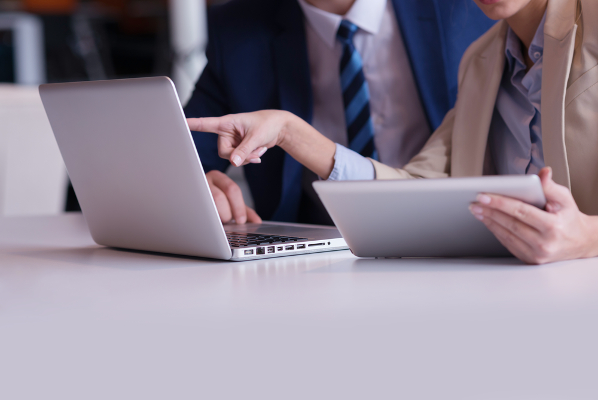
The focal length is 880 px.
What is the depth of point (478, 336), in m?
0.735
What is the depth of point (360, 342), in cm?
73.3
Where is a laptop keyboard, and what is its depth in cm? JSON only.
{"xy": [257, 239], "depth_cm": 106.0}
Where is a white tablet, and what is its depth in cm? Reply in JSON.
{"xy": [421, 214], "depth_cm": 91.1}
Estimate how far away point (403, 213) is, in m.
0.915
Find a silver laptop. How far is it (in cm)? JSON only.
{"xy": [154, 175], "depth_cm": 98.5}
